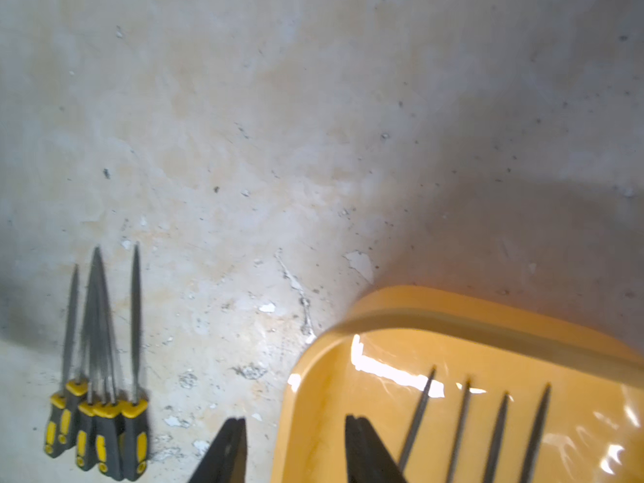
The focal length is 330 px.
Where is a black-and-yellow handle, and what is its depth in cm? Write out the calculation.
Location: (133, 440)
Edge pixels: (133, 480), (134, 405)
Apparent size = √((134 - 133)² + (480 - 405)²) = 75 px
Actual size ≈ 5.9 cm
Depth = focal length · actual size / apparent size = 330 · 5.9 / 75 = 26.0 cm
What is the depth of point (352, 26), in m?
0.156
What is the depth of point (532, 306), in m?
0.156
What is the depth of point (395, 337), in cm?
17.7
